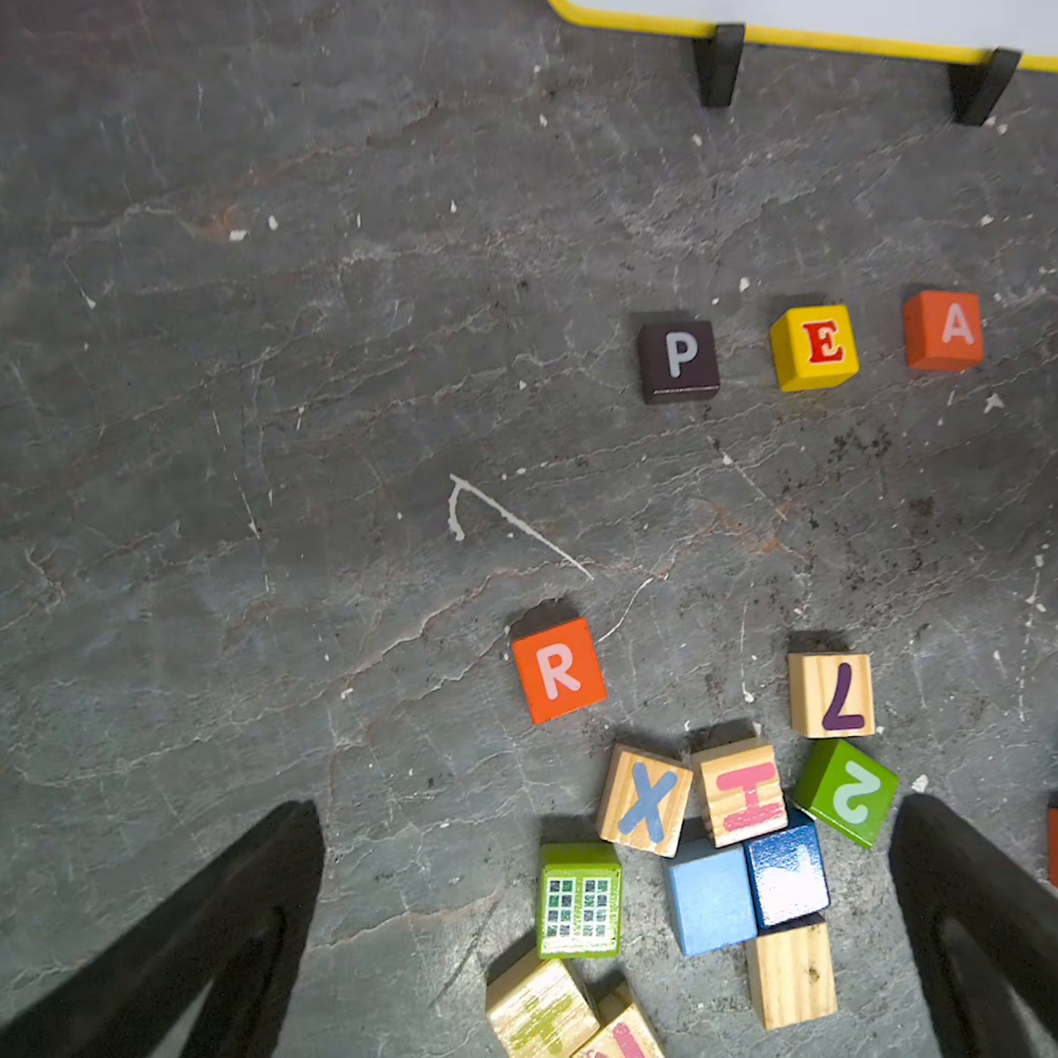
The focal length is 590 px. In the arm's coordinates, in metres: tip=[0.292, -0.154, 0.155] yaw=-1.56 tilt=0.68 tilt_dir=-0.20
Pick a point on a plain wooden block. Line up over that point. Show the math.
Plain wooden block: pixel (793, 986)
Where the gripper would land: (549, 721)
Gap right in the picture ~ 0.091 m
Gap up in the picture ~ -0.090 m
Picture right, in the arm's axes = (cos(yaw), sin(yaw)) = (cos(-1.56), sin(-1.56)) = (0.011, -1.000)
Picture up, in the arm's axes = (-sin(yaw), cos(yaw)) = (1.000, 0.011)
Move = gap right * picture right + gap up * picture up = 0.091 * (0.011, -1.000) + (-0.090) * (1.000, 0.011) = (-0.089, -0.092) m
Goal = tip + move = (0.292, -0.154) + (-0.089, -0.092) = (0.203, -0.246) m
Length of the move = sqrt((-0.089)**2 + (-0.092)**2) = 0.128 m
Lined up before the move (within 0.02 m)? 0.128 >= 0.02, so no
